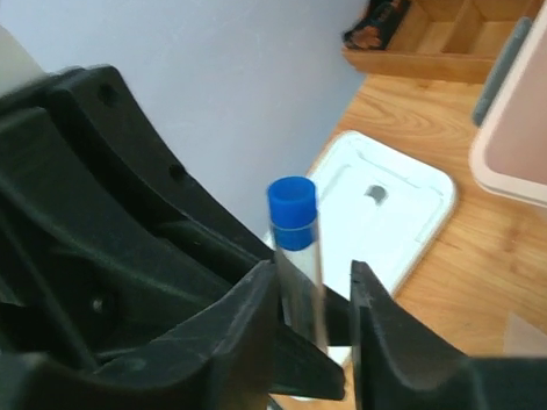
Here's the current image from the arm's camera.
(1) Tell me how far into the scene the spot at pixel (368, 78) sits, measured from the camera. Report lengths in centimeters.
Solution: Its depth is about 71.1 cm.
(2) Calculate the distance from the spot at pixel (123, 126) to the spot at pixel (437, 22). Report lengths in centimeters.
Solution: Looks like 60.1 cm.
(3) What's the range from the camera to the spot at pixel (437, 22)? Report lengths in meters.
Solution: Maybe 0.650 m.
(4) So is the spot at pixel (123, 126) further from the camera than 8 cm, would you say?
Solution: Yes
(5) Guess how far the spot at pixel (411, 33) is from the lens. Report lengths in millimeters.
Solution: Looks like 644 mm.
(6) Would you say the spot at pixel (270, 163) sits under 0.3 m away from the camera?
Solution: No
